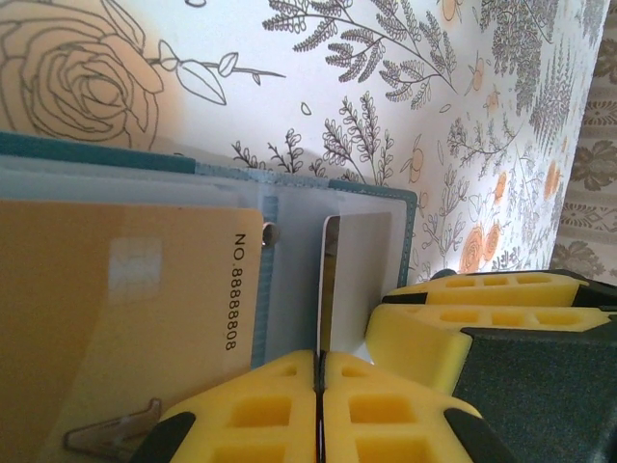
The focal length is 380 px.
(1) How far off is the spot at [7, 338] from whoever took this picture? (Unit: cm) No need to be exact.
Solution: Around 5 centimeters.
(2) If I drew a straight line from the spot at [373, 264] to the spot at [155, 405], how long would it be? (Unit: cm) No need to be exact.
Solution: Around 8 centimeters.
(3) What is the distance between the camera and the spot at [209, 50]? (Unit: cm) No need to be exact.
Solution: Around 7 centimeters.
(4) Where along the depth axis is the spot at [373, 264], counting from the camera? (Unit: cm) No need to be exact.
Solution: Around 12 centimeters.
(5) From where the camera stands, is the spot at [155, 405] or the spot at [410, 183] closer?
Solution: The spot at [155, 405].
